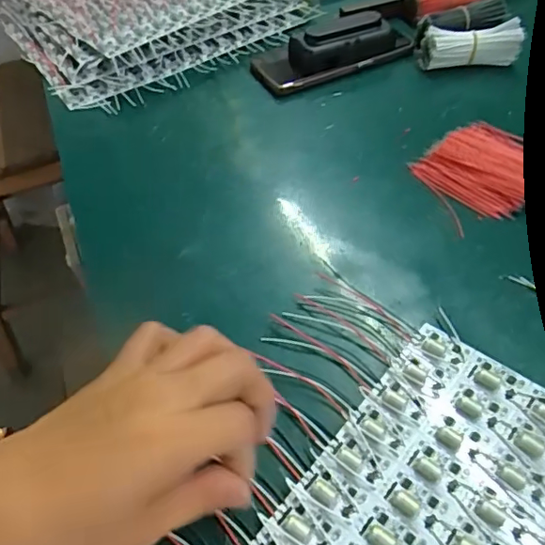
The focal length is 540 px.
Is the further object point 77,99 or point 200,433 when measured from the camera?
point 77,99

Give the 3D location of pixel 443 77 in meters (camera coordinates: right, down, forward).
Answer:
(0.172, -0.196, 0.541)

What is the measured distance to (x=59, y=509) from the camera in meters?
0.209

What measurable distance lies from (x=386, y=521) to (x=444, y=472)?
0.042 meters

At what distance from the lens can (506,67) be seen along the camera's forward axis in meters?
0.527

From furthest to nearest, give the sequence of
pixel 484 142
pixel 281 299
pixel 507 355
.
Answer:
pixel 484 142, pixel 281 299, pixel 507 355

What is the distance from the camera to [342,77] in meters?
0.540

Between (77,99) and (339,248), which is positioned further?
(77,99)

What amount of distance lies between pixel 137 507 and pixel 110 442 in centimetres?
2.9

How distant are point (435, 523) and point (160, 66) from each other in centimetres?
50.2

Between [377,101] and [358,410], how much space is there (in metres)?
0.317

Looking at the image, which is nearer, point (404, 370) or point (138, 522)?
point (138, 522)

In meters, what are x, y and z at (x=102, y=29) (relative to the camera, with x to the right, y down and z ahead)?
(-0.179, -0.257, 0.569)

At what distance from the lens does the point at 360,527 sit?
10.71 inches

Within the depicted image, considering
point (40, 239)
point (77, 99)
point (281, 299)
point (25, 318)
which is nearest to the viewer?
point (281, 299)

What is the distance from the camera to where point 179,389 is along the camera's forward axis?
0.776 feet

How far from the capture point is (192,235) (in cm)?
42.3

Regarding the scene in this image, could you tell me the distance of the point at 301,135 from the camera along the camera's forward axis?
48.3cm

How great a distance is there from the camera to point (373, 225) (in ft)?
1.337

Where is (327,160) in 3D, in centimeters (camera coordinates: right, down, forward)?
(4.7, -9.6, 46.0)

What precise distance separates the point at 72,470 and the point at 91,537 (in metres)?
0.027

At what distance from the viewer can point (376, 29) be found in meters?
0.542

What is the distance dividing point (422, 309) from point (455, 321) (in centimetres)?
2.2
